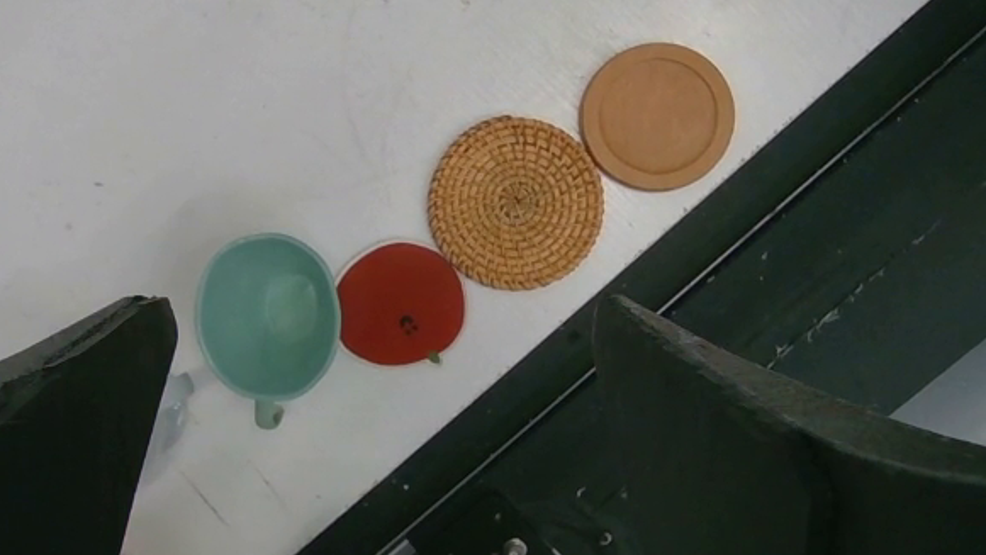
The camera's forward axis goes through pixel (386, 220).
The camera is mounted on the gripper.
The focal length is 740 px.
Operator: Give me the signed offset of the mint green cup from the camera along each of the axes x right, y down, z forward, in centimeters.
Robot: [-7.6, 5.4, 47.8]
